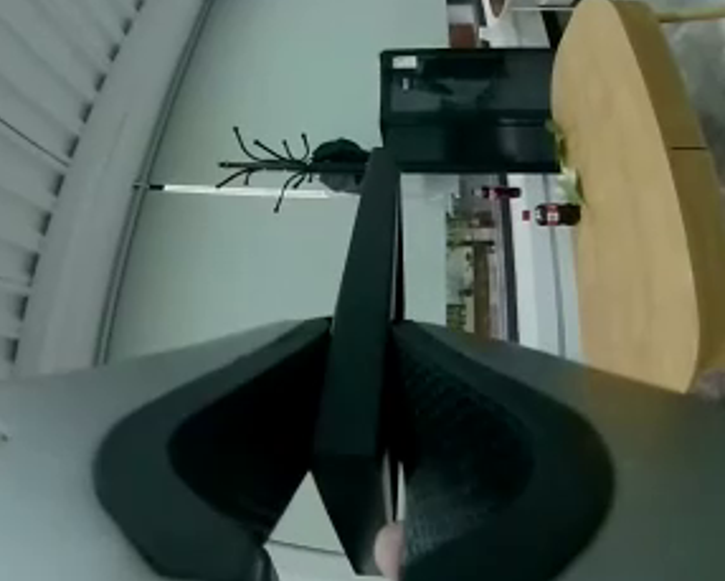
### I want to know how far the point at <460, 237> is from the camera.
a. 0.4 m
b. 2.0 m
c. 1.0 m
b.

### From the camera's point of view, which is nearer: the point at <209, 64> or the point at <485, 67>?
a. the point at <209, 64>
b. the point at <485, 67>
b.

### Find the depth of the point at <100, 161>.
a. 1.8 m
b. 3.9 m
a.

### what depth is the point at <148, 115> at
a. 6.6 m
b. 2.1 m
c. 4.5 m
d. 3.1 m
b.

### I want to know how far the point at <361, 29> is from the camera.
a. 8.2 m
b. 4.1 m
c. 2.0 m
c.

